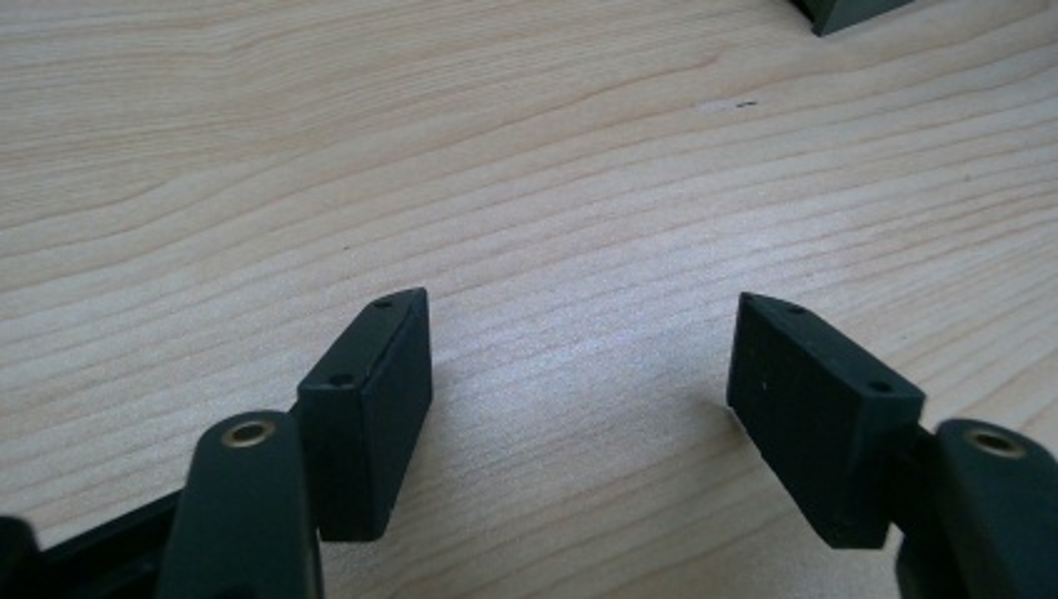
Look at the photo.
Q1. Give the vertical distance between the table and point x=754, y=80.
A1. Its height is 0 millimeters.

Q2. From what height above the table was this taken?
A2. It's 105 millimeters up.

